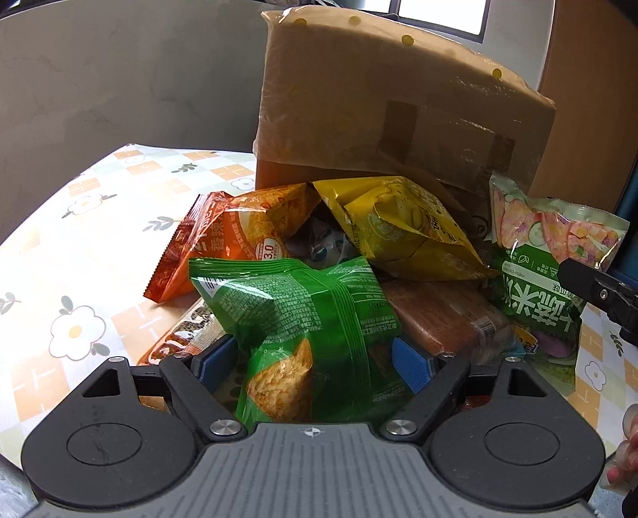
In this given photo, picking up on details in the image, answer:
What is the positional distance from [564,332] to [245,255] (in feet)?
0.81

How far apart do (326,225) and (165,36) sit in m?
1.11

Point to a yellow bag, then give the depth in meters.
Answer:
[403,227], 0.170 meters

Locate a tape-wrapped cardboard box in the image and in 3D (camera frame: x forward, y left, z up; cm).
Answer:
(399, 108), at (19.4, -6.2, 11.9)

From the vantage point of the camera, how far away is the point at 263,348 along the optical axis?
118mm

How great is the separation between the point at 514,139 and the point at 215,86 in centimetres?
125.1

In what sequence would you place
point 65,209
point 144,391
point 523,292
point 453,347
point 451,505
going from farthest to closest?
point 65,209
point 523,292
point 453,347
point 144,391
point 451,505

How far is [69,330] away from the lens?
0.559 ft

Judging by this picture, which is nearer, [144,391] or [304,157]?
[144,391]

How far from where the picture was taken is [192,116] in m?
1.06

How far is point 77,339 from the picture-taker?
0.17 metres

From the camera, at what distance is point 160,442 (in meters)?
0.05

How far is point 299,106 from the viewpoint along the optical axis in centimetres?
19.8

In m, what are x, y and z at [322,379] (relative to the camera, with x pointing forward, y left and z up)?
(0.113, -0.003, -0.045)

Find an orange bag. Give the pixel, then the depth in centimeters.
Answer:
(223,239), 20.5 centimeters

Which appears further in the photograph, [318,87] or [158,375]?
[318,87]

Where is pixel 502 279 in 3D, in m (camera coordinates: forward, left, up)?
(0.201, -0.146, -0.010)

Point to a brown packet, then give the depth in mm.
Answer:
[443,315], 180 mm

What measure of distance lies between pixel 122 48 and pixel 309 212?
105.1cm

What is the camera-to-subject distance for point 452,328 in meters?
0.17

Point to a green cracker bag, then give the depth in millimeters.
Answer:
(295, 319), 117 millimeters

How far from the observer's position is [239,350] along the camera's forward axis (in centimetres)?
12.8
